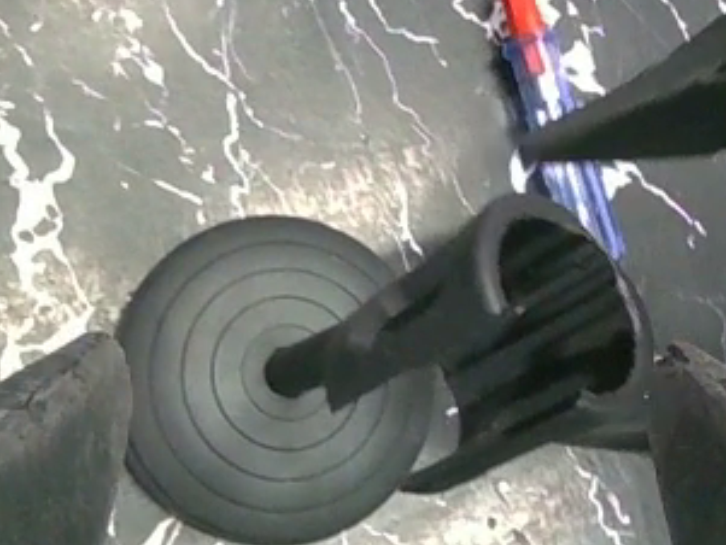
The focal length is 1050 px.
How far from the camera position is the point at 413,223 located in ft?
1.296

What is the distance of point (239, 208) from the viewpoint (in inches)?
14.77

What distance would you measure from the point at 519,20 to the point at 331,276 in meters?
0.132

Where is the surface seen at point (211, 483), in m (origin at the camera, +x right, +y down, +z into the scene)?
(-0.050, 0.069, 0.349)

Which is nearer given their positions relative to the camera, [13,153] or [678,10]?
[13,153]

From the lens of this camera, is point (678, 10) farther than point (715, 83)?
Yes

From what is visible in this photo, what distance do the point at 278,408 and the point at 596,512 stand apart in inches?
5.13

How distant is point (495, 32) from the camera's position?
1.384 feet

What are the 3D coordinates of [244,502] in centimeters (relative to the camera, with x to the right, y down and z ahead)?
(-3.9, 7.6, 35.2)

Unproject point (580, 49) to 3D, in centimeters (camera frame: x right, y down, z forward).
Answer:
(9.2, -9.4, 43.3)

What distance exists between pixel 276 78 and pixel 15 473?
294mm

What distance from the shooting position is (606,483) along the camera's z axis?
0.399 metres

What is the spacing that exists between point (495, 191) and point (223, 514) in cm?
16.0

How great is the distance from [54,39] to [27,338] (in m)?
0.105

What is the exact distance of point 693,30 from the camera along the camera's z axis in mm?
453

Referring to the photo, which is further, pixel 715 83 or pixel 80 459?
pixel 715 83

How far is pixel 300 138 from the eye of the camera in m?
0.387

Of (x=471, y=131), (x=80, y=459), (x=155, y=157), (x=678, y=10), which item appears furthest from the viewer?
(x=678, y=10)

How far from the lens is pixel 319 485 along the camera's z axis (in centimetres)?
36.2

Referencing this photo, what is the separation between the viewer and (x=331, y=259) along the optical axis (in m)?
0.380

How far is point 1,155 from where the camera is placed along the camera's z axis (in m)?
0.354

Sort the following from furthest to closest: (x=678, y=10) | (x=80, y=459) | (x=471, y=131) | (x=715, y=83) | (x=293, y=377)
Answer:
1. (x=678, y=10)
2. (x=471, y=131)
3. (x=293, y=377)
4. (x=715, y=83)
5. (x=80, y=459)

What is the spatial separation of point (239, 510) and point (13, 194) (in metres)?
0.130
